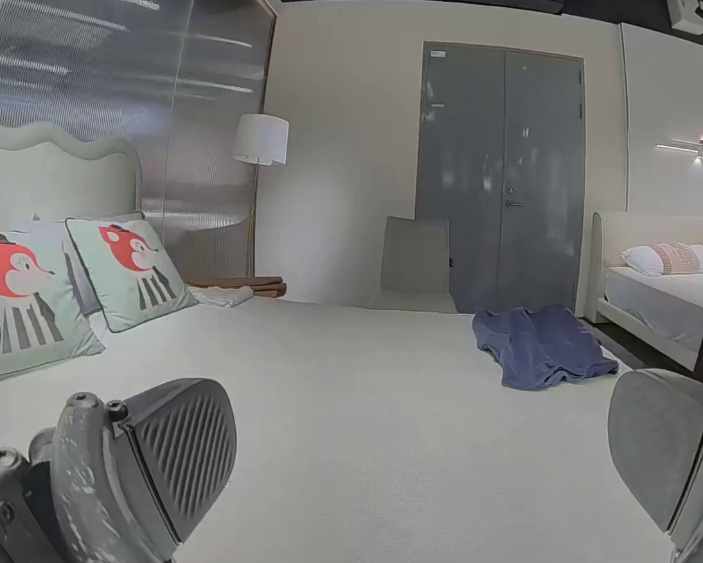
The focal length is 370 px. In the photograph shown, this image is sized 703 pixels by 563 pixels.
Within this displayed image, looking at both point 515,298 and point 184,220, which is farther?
point 515,298

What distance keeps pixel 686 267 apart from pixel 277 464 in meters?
2.930

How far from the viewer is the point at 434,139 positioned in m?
2.723

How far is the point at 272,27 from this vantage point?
9.053ft

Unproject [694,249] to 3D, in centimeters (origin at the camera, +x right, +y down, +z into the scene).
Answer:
(266.8, -10.9, 200.1)

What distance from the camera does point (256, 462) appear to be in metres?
0.548

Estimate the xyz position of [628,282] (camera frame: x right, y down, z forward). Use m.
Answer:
(1.932, 0.093, 2.089)

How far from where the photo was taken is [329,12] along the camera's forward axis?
266.1cm

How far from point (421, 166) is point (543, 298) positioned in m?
1.548

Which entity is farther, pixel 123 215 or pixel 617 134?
pixel 617 134

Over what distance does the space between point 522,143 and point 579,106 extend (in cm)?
66.7

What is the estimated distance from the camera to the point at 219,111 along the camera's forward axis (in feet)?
7.657

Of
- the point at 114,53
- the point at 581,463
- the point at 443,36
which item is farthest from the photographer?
the point at 443,36

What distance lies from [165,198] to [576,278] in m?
3.154

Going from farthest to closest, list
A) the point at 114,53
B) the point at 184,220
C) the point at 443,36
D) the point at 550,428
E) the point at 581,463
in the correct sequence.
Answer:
the point at 443,36 > the point at 184,220 > the point at 114,53 > the point at 550,428 > the point at 581,463

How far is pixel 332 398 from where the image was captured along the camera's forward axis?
30.18 inches

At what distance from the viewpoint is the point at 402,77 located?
266.7cm

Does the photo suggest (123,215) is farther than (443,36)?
No

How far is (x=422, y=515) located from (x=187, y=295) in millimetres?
1152

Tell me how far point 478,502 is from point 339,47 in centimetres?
324.4

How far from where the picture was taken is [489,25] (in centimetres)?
242.2

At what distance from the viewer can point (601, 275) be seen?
2.472 m

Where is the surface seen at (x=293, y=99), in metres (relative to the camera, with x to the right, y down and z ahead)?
(-0.544, -1.525, 2.862)
